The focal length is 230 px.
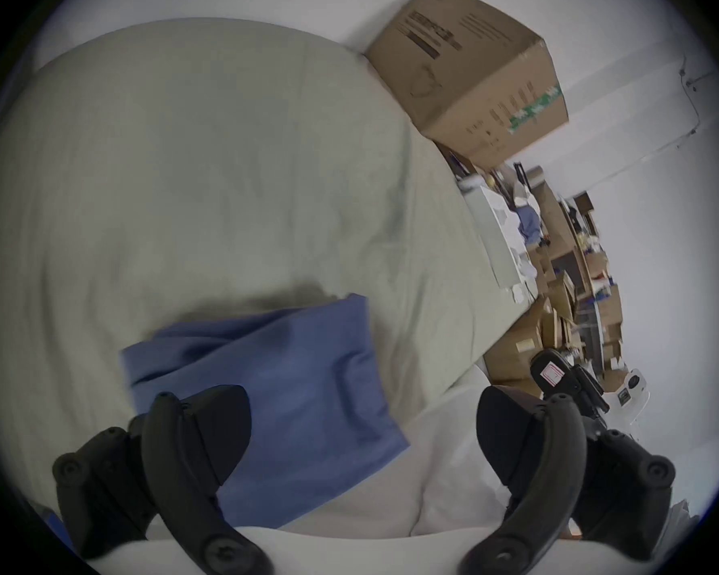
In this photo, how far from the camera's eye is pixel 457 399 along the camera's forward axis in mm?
319

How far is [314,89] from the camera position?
1.199 ft

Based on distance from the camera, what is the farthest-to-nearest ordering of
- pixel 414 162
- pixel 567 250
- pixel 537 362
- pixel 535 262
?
pixel 567 250
pixel 535 262
pixel 414 162
pixel 537 362

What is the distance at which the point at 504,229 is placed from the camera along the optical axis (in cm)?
52.8

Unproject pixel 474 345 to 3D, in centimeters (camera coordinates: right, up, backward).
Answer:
(21.8, -11.2, -39.2)

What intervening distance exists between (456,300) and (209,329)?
14.93 inches

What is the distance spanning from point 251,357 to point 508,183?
120.6cm

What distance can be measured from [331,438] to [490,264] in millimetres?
542

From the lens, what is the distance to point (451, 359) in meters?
0.346

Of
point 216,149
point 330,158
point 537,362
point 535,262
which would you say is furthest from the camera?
point 535,262

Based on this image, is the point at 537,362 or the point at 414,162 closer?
the point at 537,362

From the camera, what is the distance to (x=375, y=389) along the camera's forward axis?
0.673 ft

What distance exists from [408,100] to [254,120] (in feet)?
1.883

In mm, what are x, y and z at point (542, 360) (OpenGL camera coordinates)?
(180, -74, -172)

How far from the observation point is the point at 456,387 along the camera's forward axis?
0.336 m

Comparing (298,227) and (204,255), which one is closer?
(204,255)

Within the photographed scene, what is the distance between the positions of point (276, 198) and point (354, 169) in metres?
0.155

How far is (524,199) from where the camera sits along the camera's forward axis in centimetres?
77.3

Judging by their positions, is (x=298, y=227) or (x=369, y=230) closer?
(x=298, y=227)

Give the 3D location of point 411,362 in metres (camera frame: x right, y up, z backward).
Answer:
(0.070, -0.102, -0.297)

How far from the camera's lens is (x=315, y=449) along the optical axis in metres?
0.165

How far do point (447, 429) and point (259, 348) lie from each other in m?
0.297

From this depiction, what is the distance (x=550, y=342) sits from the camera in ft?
2.945
